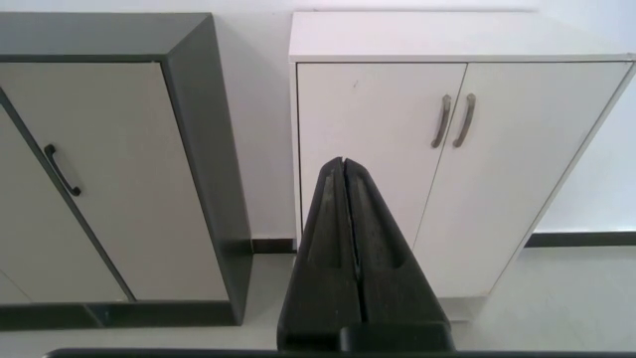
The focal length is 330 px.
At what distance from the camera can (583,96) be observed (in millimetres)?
469

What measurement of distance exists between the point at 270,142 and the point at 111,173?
365mm

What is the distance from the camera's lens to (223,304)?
81.2 cm

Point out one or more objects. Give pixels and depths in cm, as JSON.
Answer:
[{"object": "white cabinet", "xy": [447, 149], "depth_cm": 52.4}]

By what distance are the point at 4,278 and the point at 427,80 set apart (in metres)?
0.944

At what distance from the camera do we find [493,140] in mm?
516

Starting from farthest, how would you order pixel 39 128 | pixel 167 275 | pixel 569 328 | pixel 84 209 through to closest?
pixel 569 328
pixel 167 275
pixel 84 209
pixel 39 128

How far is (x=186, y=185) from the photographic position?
554 millimetres

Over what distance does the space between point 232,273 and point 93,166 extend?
0.385 metres

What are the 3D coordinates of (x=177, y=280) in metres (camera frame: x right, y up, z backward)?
(-0.319, -0.218, -0.730)

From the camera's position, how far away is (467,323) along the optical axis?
897 mm

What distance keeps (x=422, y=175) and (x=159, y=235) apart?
51.1 centimetres

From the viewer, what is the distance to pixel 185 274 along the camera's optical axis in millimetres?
718

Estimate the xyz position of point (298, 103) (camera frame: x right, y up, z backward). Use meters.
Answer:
(-0.028, 0.116, -0.462)

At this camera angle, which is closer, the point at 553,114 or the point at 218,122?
the point at 553,114

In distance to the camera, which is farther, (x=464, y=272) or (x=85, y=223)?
(x=464, y=272)

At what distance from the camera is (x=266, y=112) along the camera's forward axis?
2.475ft

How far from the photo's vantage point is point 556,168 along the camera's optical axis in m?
0.556
